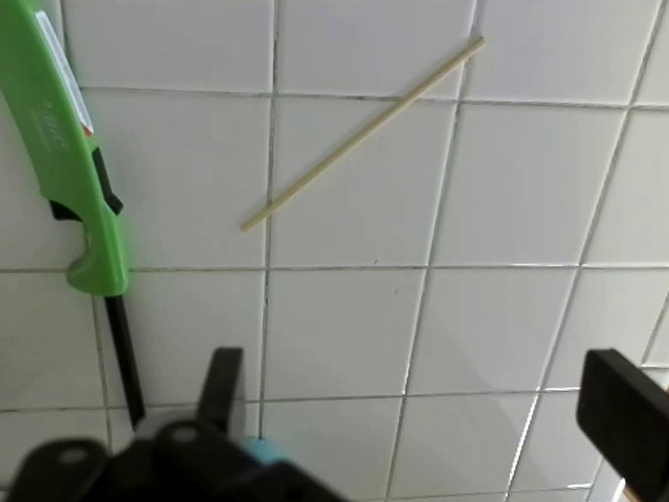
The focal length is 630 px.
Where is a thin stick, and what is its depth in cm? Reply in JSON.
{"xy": [476, 44], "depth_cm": 36.4}
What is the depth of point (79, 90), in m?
0.348
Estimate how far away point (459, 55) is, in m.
0.366
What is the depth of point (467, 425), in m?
0.515
